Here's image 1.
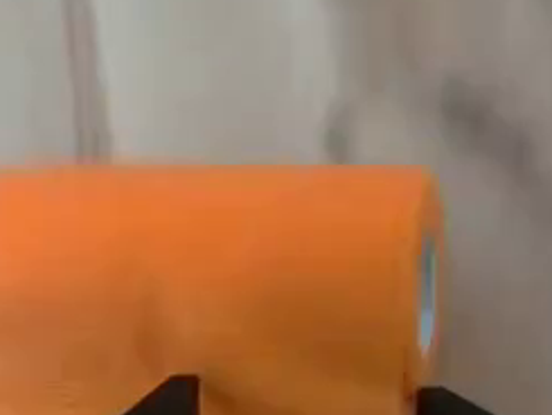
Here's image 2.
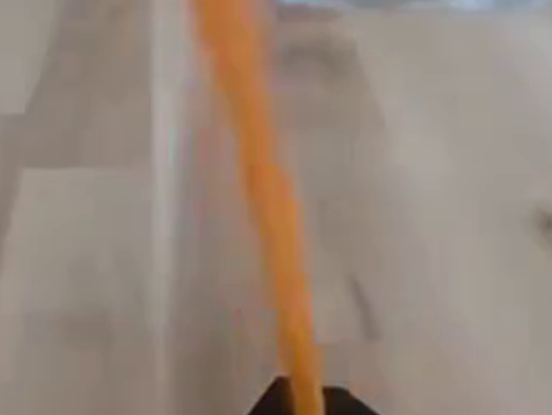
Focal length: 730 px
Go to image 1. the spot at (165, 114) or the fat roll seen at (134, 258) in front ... fat roll seen at (134, 258)
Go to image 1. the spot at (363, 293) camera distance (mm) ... 102
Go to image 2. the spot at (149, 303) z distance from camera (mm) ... 199
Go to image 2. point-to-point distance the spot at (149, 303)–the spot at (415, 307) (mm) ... 74
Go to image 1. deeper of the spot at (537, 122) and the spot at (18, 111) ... spot at (18, 111)
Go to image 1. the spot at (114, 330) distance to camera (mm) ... 112
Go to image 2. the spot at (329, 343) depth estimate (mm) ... 192
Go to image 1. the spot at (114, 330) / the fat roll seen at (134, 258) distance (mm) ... 12
